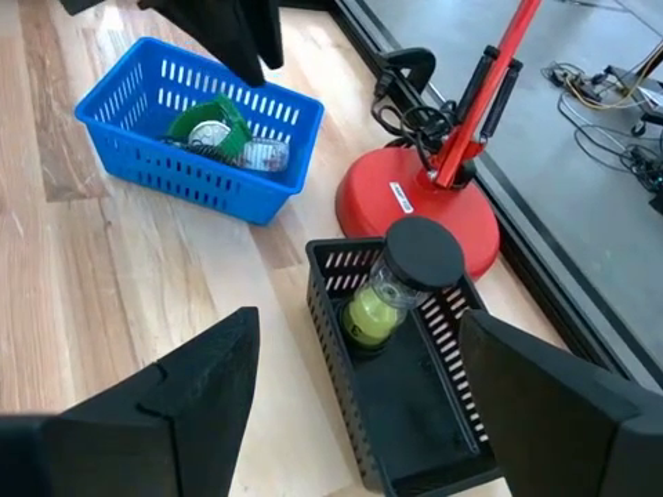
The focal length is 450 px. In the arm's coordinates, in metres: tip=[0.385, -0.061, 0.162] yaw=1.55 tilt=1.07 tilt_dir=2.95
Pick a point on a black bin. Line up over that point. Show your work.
Black bin: pixel (408, 416)
Spot straight below the gripper: (241, 485)
Offset right in the image ≈ 0.102 m
Offset up in the image ≈ 0.047 m
Image right, in the arm's axes = (cos(yaw), sin(yaw)) = (cos(1.55), sin(1.55)) = (0.021, 1.000)
Image up, in the arm's axes = (-sin(yaw), cos(yaw)) = (-1.000, 0.021)
Move = offset right × image right + offset up × image up = 0.102 × (0.021, 1.000) + 0.047 × (-1.000, 0.021) = (-0.045, 0.103) m
New position = tip + move = (0.385, -0.061) + (-0.045, 0.103) = (0.340, 0.042) m
Distance to move = √((-0.045)² + 0.103²) = 0.112 m
Lined up before the move (within 0.02 m)? 0.112 ≥ 0.02, so no
